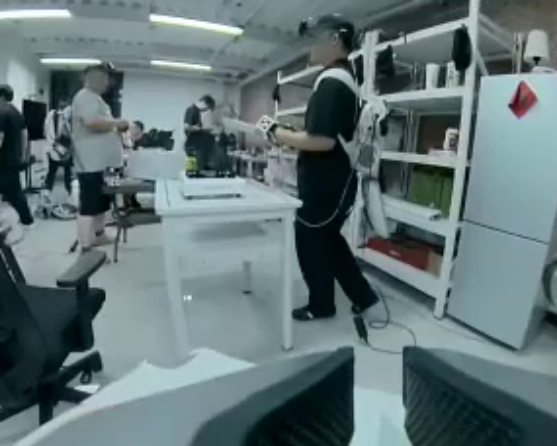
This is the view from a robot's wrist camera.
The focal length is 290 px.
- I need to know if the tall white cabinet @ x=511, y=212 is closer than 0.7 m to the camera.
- no
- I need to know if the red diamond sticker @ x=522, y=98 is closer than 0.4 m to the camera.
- no
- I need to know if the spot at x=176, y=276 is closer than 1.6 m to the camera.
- yes
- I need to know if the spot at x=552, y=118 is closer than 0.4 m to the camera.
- no
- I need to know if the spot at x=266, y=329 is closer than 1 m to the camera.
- no
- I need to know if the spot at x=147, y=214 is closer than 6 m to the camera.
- yes
